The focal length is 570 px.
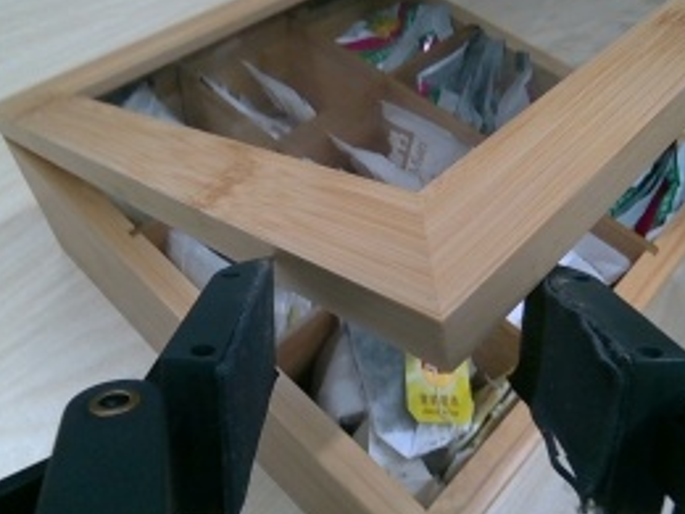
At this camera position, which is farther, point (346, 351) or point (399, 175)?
point (399, 175)

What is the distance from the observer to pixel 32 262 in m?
0.288

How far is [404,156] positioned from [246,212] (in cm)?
15.8

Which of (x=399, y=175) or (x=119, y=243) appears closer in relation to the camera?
(x=119, y=243)

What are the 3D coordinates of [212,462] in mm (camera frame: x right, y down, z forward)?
(-17, 27, 73)

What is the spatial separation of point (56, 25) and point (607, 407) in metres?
0.454

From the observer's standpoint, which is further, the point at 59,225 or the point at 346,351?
the point at 59,225

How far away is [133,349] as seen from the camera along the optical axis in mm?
262

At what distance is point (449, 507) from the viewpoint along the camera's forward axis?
0.515 feet

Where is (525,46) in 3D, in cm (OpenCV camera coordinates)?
(9.2, -10.6, 28.8)

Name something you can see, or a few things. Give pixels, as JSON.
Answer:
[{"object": "lid", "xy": [349, 209]}]

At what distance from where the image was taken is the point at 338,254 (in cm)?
10.0

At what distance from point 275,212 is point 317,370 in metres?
0.096

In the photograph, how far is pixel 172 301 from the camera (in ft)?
0.630

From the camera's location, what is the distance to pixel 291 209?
0.397ft

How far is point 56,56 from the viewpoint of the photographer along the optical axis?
0.391 meters

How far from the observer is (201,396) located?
0.233ft

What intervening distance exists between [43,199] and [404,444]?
0.617ft
